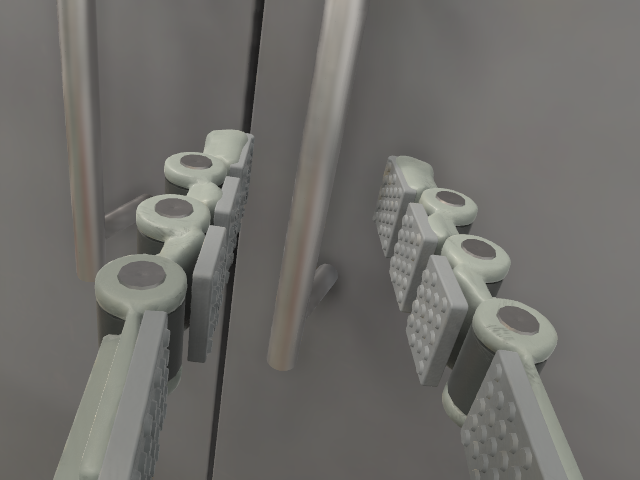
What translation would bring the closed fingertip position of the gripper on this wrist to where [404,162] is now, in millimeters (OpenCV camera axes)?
(25, -13, 6)

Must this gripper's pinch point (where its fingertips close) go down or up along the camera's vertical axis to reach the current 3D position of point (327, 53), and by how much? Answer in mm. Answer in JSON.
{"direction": "up", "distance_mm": 41}

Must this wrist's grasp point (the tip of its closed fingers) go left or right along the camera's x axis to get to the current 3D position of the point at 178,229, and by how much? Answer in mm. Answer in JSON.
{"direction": "left", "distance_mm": 27}

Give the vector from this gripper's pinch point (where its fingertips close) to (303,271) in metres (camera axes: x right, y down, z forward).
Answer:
(-0.005, 0.019, 0.033)

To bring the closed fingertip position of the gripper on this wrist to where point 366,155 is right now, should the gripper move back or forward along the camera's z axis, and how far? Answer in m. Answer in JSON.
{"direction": "forward", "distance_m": 0.053}

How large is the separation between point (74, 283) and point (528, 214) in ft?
0.799

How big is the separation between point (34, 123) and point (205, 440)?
19.6cm

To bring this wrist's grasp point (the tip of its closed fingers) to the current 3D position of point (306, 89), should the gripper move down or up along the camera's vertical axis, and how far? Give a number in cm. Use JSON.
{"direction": "up", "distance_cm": 4.7}

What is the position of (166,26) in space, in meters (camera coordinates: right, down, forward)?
(-0.060, -0.084, 0.213)

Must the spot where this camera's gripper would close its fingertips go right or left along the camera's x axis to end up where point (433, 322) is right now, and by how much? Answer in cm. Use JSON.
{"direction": "right", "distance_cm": 2.3}

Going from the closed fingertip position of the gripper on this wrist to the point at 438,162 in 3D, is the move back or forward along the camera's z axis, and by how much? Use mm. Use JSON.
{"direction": "forward", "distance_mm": 43}

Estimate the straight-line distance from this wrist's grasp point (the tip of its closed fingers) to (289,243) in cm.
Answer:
3.3

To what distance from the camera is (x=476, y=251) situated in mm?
118

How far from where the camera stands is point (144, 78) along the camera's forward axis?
228 millimetres

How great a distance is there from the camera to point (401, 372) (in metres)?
0.239

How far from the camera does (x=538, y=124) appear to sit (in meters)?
0.174

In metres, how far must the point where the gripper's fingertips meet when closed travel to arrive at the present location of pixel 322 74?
0.037

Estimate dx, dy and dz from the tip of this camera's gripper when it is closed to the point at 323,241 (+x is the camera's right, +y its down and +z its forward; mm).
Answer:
(2, 9, 77)

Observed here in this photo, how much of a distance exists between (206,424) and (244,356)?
6.6 cm

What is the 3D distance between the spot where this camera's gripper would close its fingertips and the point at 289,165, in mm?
72
